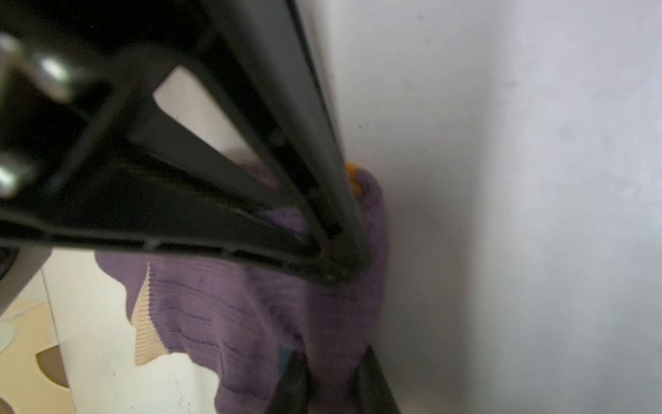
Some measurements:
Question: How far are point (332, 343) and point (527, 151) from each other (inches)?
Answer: 2.6 in

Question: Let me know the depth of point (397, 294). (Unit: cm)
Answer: 8.8 cm

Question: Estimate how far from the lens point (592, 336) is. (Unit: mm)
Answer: 61 mm

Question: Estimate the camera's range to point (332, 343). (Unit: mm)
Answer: 82 mm

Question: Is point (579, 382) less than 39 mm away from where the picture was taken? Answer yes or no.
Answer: no

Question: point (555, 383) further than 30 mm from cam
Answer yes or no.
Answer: yes

